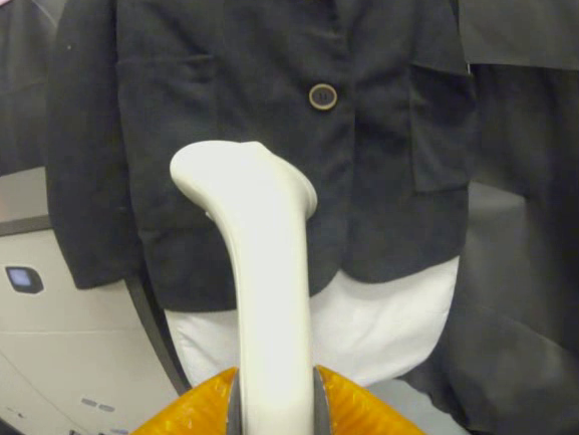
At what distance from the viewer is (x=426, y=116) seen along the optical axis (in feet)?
0.928

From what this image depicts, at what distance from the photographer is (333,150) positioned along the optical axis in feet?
0.859

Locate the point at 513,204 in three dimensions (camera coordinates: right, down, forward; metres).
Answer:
(0.629, -0.056, 0.749)

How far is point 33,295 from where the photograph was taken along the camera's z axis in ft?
0.848

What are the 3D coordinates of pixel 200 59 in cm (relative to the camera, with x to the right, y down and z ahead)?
(-6.6, -14.0, 21.2)

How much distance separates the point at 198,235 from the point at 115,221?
7.1cm

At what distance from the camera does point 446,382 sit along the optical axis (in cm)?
97.7

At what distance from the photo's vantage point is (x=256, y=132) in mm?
242

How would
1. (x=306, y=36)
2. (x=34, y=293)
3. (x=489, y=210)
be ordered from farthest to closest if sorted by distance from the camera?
1. (x=489, y=210)
2. (x=34, y=293)
3. (x=306, y=36)

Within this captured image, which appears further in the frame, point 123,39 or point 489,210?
point 489,210

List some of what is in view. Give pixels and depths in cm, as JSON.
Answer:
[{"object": "white plastic garment steamer", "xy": [265, 296], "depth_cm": 12.9}, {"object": "white shirt", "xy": [368, 327], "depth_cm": 32.9}]

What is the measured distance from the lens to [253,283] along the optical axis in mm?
133

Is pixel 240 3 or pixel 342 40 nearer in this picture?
pixel 240 3

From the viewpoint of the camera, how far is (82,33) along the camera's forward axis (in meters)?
0.180

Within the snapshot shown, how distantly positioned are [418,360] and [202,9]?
51.4 centimetres

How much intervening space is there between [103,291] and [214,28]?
0.982 ft

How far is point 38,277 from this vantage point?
0.253 meters

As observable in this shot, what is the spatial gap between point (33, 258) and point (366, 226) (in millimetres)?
332
